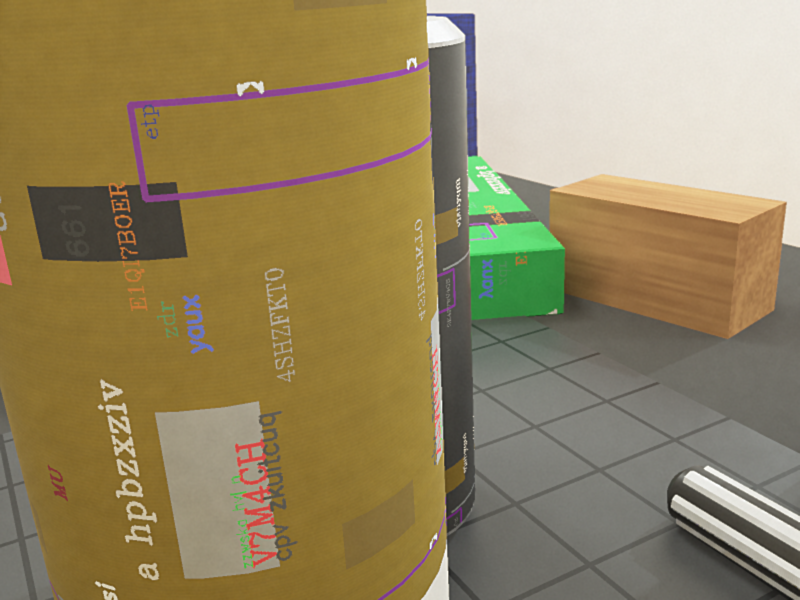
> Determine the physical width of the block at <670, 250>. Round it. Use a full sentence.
For the block at <670, 250>, the width is 6 cm.
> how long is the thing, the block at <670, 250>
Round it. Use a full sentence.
The true length of the block at <670, 250>, not its pixel size, is 10 cm.
